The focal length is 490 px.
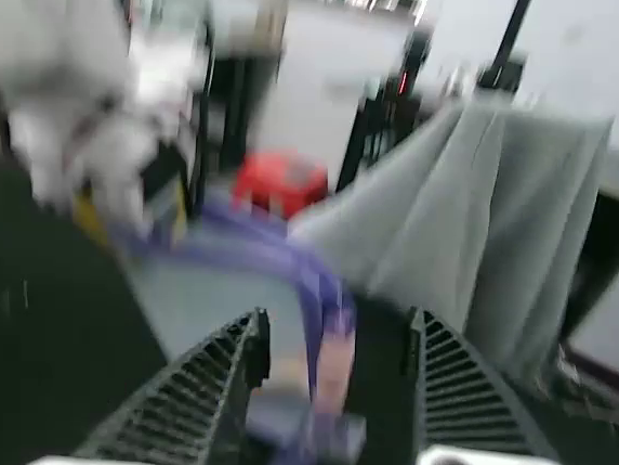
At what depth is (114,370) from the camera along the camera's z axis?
15.28 inches

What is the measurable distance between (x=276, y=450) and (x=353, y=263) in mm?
250

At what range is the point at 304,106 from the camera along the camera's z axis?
2271mm

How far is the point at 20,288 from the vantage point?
443mm

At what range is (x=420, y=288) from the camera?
1.786ft

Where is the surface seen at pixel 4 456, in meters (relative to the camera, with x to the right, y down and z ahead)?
(-0.192, 0.141, 0.308)

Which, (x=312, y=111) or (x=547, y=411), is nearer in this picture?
(x=547, y=411)

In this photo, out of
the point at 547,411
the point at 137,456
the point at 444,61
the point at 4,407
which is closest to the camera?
the point at 137,456

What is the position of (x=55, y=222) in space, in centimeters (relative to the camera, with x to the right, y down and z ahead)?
(-27.9, -1.1, 54.2)

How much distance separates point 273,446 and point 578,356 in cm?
179.7

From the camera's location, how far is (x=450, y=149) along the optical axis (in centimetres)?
48.1

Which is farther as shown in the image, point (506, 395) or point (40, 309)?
point (40, 309)

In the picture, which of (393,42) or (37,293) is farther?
(393,42)

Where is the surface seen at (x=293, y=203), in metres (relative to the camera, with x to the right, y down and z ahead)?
(-0.053, -0.099, 1.650)

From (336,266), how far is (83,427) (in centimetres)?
31.1

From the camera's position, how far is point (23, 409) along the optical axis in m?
0.341

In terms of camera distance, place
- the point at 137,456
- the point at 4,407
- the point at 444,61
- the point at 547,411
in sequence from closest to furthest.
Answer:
the point at 137,456, the point at 4,407, the point at 547,411, the point at 444,61

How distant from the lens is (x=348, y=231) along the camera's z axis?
54.9cm

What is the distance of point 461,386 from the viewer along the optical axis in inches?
3.75

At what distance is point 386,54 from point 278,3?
538 mm

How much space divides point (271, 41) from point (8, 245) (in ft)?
6.363

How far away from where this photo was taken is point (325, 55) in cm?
214.8

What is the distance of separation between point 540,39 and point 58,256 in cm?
177.7
